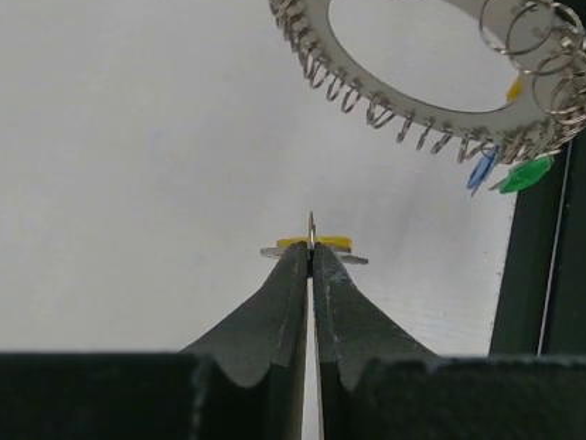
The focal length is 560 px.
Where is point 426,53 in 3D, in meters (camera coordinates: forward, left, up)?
(0.468, -0.115, 0.144)

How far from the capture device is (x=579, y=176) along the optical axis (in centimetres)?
41.6

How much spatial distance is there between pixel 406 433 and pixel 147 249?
43.7cm

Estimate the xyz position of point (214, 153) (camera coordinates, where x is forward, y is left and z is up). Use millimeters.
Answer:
(468, 66, 56)

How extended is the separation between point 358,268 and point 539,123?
23.4cm

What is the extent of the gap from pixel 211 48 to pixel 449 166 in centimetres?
23.6

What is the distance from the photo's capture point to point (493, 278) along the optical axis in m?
0.408

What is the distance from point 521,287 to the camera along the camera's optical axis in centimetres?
40.5

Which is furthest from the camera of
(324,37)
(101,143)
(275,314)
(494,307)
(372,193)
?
(101,143)

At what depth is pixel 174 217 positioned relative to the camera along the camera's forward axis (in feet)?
1.497

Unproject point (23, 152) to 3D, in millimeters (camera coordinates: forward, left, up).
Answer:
(494, 237, 60)

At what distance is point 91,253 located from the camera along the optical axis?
1.499 feet

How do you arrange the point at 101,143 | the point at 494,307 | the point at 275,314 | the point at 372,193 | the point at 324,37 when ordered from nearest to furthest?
the point at 275,314 → the point at 324,37 → the point at 494,307 → the point at 372,193 → the point at 101,143

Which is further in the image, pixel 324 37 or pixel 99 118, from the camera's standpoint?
pixel 99 118

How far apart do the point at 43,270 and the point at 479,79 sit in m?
0.392

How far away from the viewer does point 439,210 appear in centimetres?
42.8

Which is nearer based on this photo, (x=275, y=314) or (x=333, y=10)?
(x=275, y=314)

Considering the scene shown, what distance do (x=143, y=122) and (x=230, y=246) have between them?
0.140 meters

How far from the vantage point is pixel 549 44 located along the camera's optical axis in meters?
0.177

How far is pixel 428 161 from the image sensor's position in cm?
44.0

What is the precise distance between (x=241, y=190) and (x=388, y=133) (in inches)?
5.08

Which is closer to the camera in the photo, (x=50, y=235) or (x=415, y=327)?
(x=415, y=327)

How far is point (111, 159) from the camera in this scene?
1.575ft
